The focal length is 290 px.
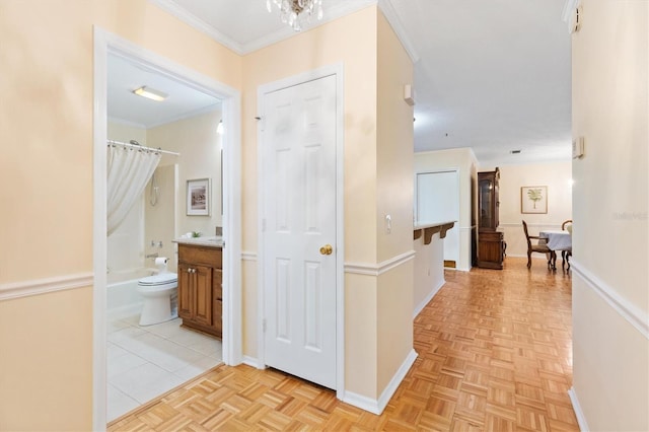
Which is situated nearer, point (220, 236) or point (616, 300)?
point (616, 300)

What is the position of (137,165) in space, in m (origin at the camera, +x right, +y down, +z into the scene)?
(-1.96, -0.53, 3.03)

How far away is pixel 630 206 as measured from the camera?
39.6 inches

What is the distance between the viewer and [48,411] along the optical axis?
4.24ft

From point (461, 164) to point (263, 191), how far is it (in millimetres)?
4896

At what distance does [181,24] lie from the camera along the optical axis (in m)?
1.86

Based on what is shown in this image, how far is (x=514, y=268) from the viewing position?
6.19m

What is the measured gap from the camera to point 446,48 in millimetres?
2283

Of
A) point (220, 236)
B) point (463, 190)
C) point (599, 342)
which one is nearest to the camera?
point (599, 342)

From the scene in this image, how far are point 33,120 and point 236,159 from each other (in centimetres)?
113

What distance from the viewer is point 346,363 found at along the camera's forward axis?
181 cm

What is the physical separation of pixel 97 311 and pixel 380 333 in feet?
5.06

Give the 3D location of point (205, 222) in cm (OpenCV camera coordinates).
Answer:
(-149, 8, 360)

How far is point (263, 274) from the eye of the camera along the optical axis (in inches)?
84.9

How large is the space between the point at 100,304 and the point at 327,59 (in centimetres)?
191

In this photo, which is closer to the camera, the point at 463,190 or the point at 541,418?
the point at 541,418

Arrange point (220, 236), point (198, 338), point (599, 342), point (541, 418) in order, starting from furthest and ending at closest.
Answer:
point (220, 236), point (198, 338), point (541, 418), point (599, 342)

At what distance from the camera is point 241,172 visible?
2.26m

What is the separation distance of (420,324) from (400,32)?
2.69 metres

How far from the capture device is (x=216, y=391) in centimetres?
190

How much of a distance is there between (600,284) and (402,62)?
180 centimetres

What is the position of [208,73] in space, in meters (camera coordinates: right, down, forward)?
(-0.82, -1.01, 2.05)

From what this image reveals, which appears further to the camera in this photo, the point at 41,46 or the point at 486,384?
the point at 486,384
